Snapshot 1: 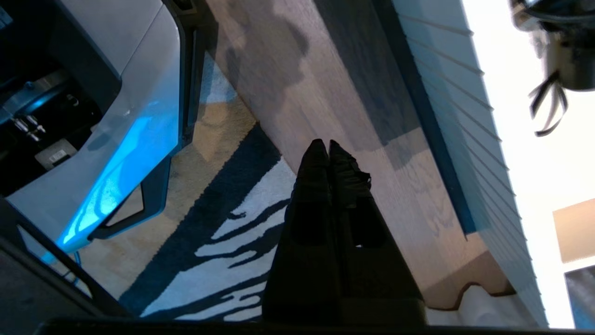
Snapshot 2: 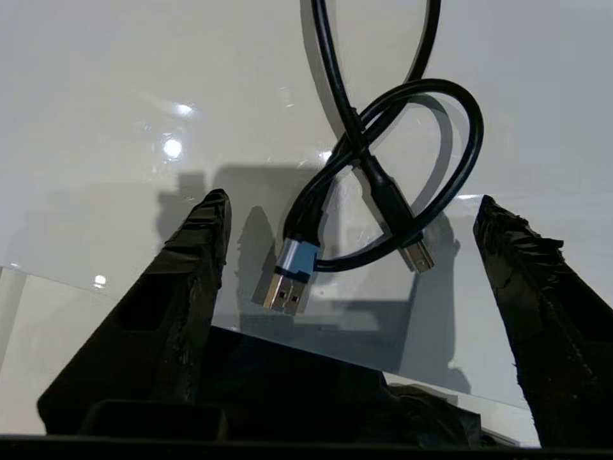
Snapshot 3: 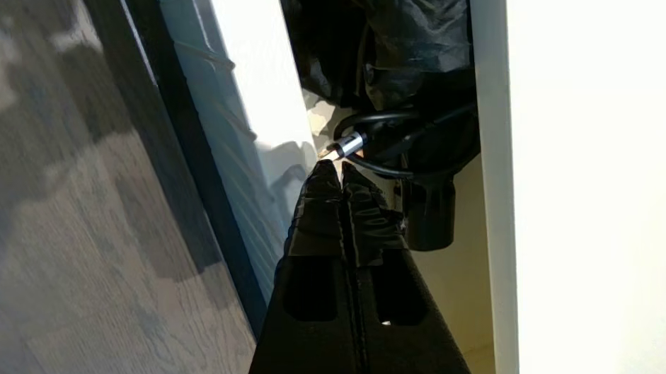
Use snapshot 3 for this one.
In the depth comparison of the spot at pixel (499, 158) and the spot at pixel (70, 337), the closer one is the spot at pixel (499, 158).
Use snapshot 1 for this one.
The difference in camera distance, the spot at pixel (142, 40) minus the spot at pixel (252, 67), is -25 cm.
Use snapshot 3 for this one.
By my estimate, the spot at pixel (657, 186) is 24 cm from the camera.
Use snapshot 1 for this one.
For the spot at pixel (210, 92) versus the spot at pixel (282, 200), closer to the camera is the spot at pixel (210, 92).
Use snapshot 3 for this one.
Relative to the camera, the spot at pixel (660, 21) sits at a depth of 20 cm.
